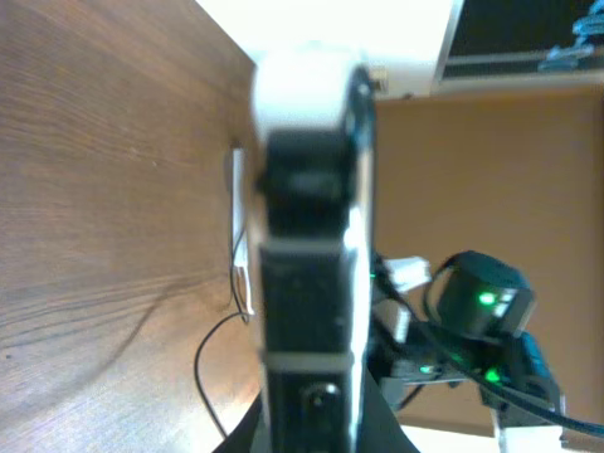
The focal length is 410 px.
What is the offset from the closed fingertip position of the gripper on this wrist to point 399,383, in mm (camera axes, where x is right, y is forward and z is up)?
(75, 234, -94)

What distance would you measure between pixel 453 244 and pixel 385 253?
172mm

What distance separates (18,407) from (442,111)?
1021 mm

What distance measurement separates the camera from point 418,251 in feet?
3.382

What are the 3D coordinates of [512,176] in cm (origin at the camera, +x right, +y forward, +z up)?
(52.6, 98.2, 12.4)

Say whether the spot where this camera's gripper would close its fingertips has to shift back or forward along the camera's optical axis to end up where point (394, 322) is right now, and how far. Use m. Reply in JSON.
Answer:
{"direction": "forward", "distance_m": 0.244}

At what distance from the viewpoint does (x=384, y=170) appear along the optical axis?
1.067 metres

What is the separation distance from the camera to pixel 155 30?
50.2cm

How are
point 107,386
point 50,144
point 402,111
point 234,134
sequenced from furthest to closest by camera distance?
point 402,111, point 234,134, point 107,386, point 50,144

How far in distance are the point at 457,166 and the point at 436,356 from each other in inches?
30.38

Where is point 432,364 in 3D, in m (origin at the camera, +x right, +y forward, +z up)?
(0.113, 0.347, -0.120)

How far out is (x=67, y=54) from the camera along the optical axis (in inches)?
14.79

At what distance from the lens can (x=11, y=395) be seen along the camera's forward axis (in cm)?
32.7

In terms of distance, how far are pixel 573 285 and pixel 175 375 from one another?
0.904 metres

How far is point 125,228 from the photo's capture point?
45.3 cm

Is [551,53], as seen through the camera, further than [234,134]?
Yes

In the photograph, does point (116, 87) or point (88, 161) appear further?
point (116, 87)

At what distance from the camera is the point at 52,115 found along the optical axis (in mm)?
361

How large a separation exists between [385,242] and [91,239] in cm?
77.4

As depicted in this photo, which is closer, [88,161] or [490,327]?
[490,327]

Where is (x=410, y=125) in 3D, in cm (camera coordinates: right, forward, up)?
(28.8, 105.8, 26.6)

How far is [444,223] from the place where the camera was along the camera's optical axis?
1.017 meters

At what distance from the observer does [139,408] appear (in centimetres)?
47.7

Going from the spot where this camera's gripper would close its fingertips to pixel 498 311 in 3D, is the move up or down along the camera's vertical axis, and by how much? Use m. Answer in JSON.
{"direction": "down", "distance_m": 0.037}

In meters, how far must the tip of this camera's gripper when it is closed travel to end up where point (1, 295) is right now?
0.321

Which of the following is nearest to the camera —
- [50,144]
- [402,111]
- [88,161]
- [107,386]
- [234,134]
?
[50,144]

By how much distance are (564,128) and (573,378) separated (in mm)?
603
